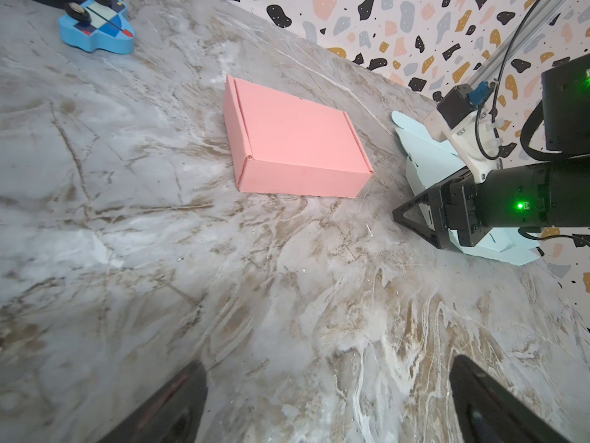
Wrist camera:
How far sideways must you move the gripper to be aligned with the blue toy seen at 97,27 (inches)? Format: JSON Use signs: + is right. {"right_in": -8.1}
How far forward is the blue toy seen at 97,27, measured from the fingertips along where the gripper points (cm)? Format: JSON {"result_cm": 22.4}
